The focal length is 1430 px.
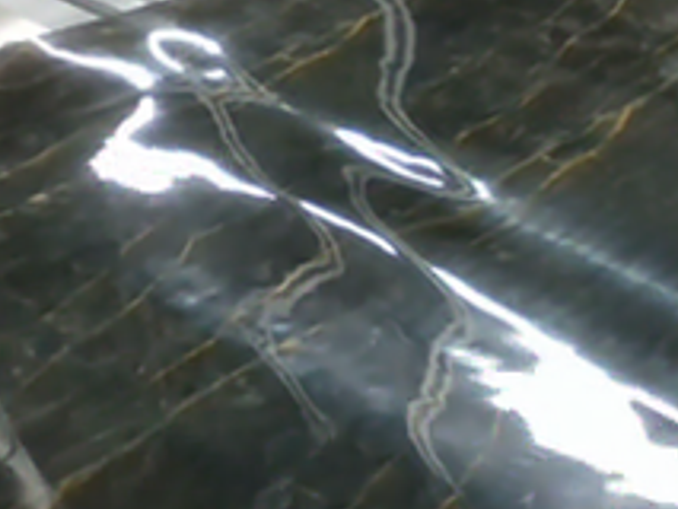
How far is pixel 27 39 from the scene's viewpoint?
65.5cm

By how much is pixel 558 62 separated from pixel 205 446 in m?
0.247

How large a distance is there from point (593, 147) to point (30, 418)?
8.83 inches

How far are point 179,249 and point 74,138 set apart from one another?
10.1 centimetres

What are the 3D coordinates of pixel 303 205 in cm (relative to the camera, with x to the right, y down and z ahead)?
(-1.3, -1.8, 52.1)

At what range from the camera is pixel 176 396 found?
1.450ft

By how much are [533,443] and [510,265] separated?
8.7 cm

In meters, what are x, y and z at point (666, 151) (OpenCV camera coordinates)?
(0.119, -0.038, 0.518)

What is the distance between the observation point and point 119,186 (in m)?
0.548

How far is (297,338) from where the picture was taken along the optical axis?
457 millimetres

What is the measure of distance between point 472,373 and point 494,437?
29mm

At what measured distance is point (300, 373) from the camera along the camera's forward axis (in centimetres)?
44.2

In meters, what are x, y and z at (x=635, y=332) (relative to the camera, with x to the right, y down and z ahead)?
(0.090, 0.024, 0.436)

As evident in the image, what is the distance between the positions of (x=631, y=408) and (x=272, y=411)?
0.347 feet

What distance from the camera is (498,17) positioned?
62.6cm

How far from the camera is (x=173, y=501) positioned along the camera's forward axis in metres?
0.404

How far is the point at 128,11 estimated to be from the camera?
0.678 meters

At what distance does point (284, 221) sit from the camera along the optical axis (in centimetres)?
51.4
